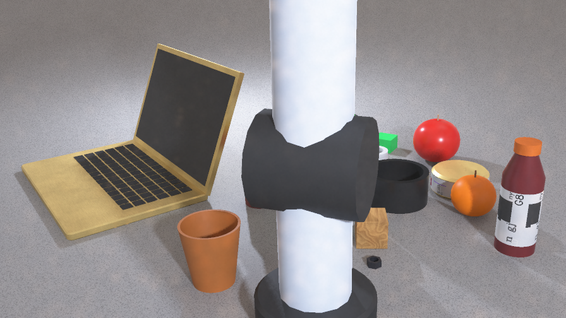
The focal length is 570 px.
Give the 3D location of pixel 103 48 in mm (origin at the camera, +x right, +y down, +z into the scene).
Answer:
(-652, -400, 2080)

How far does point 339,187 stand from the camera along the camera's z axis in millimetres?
486

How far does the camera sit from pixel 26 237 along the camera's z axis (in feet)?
2.597

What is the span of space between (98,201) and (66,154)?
23.5cm

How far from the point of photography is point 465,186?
785 millimetres

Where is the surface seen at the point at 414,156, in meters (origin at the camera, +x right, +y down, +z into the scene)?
(0.233, -0.004, 1.020)

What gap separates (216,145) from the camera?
0.871 metres

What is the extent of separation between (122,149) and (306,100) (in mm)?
662

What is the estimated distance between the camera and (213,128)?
2.896ft

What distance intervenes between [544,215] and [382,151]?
297 millimetres

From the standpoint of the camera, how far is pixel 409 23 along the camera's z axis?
2.385 m

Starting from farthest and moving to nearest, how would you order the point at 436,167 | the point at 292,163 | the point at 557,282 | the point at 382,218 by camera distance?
1. the point at 436,167
2. the point at 382,218
3. the point at 557,282
4. the point at 292,163

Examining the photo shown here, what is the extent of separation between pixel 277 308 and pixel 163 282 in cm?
17.6

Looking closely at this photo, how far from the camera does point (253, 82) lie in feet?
5.099

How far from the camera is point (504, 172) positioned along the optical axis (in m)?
0.691

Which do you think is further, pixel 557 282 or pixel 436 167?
pixel 436 167

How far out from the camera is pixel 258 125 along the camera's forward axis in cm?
52.1

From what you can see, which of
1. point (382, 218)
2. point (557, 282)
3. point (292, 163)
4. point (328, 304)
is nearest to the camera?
point (292, 163)

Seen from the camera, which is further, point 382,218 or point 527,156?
point 382,218

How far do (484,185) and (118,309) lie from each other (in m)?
0.495

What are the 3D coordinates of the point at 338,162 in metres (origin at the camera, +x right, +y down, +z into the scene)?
(0.047, 0.003, 0.484)

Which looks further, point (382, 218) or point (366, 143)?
point (382, 218)

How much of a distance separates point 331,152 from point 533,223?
0.338 m
